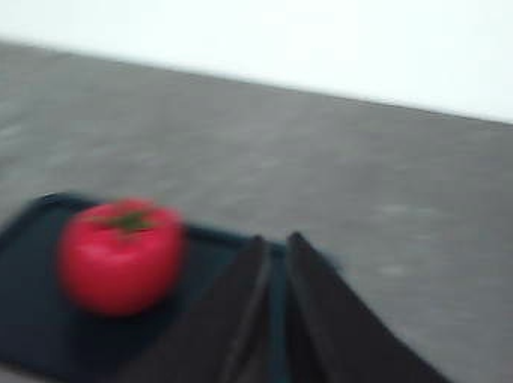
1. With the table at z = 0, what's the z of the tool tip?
27.4 cm.
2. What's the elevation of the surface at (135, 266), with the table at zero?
5.3 cm.
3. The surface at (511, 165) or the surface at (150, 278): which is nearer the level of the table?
The surface at (511, 165).
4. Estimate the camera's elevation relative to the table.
35.8 cm.
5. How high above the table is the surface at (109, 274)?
5.2 cm.
